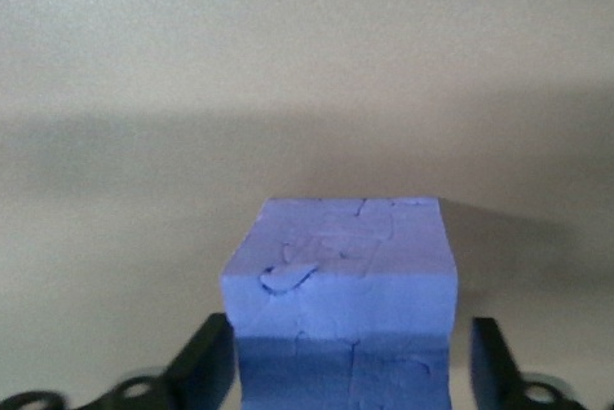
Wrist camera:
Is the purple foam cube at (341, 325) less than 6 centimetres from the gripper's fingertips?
yes

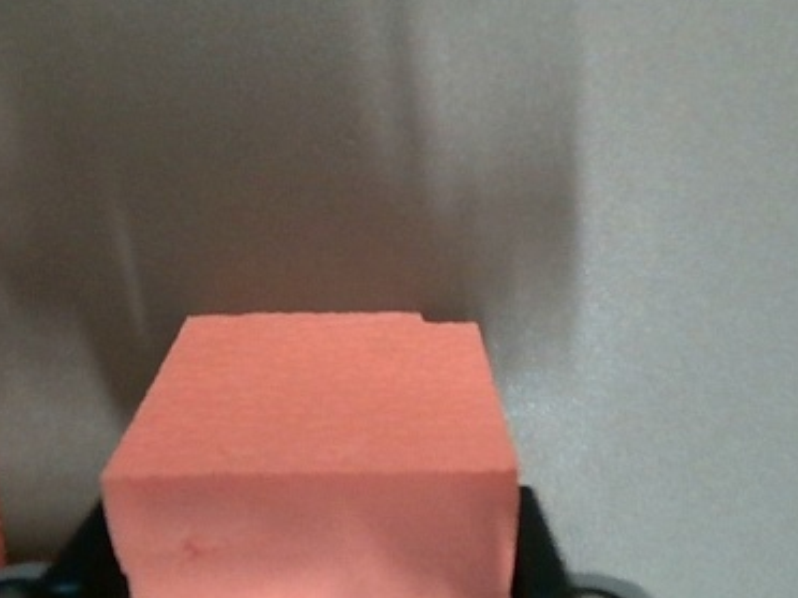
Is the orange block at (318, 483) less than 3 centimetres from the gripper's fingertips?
no

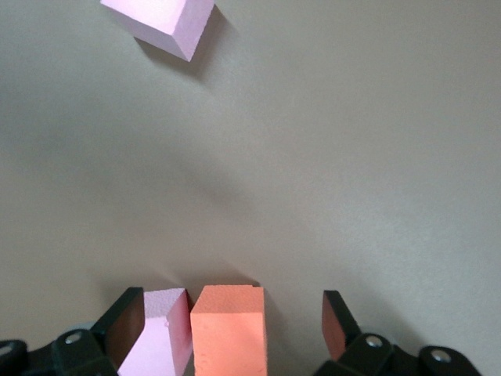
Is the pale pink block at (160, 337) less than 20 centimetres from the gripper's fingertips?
yes

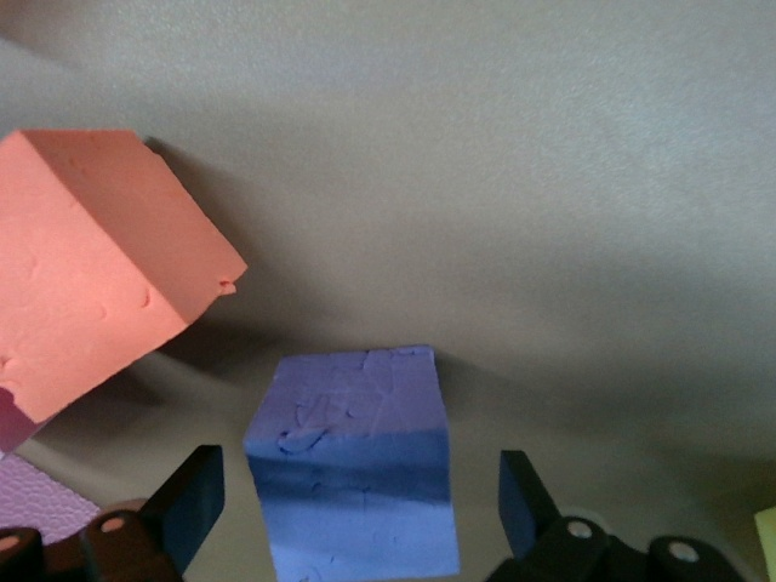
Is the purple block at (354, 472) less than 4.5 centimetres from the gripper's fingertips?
yes

